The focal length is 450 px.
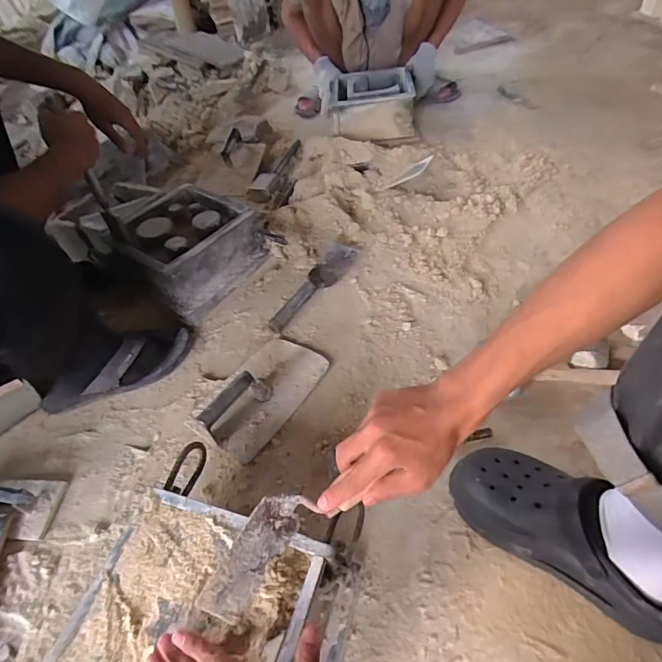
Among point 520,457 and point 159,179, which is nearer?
point 520,457

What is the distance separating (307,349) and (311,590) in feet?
1.37

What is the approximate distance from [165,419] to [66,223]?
57.8 centimetres

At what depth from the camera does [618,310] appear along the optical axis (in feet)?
1.13

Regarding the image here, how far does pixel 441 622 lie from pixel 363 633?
0.297 feet

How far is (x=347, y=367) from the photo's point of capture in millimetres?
782

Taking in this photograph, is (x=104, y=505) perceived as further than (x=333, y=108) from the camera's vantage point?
No

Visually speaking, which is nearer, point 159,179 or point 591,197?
point 591,197

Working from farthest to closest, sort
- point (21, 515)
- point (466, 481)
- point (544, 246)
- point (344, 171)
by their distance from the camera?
point (344, 171)
point (544, 246)
point (21, 515)
point (466, 481)

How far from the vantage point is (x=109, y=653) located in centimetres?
42.9

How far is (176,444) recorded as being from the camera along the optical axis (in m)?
0.72

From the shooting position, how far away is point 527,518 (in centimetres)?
51.2

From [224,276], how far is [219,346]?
174 millimetres

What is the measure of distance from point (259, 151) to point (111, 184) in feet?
1.32

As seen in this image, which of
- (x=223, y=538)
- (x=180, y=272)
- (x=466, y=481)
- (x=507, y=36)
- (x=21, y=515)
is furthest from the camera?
(x=507, y=36)

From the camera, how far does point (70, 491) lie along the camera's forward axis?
69.0cm

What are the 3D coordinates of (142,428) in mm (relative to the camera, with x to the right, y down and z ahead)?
(-313, 161, 749)

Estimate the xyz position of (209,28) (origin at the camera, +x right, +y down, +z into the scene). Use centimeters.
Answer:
(-55.3, -137.6, 205.2)

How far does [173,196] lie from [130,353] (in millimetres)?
390

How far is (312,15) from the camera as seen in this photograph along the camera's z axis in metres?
1.19

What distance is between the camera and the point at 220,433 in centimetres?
70.4

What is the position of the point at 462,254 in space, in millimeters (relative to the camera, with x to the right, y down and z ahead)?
(280, -164, 960)

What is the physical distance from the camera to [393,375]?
2.512 ft
